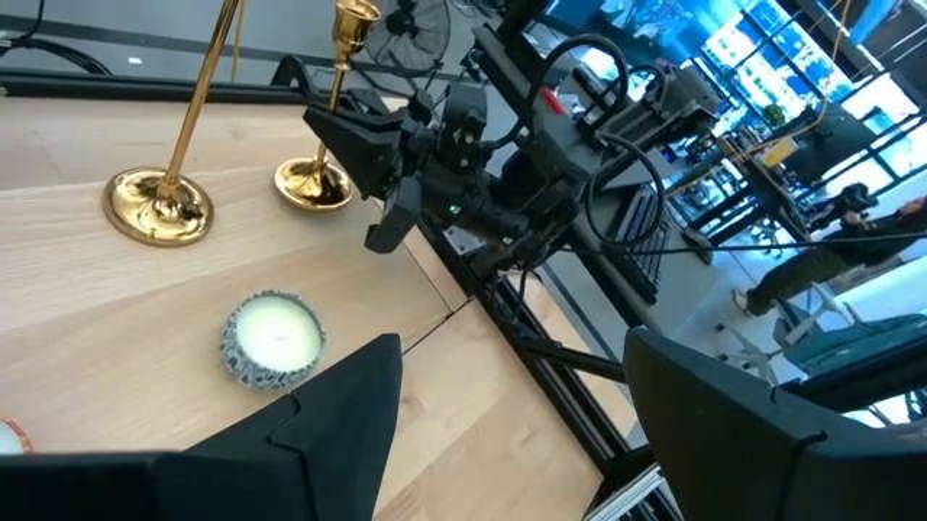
Image question: is the gold holder at column 310, row 181 up or down from the candle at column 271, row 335?
A. down
B. up
B.

Is the gold holder at column 310, row 181 currently positioned left of the claw?
A. No
B. Yes
B.

In which horizontal direction in the image must the candle be moved to line up with the gripper?
A. right
B. left
A.

Is advancing the gripper 200 millimeters enough to take its fingertips past the gold holder at column 310, row 181?
A. Yes
B. No
B.

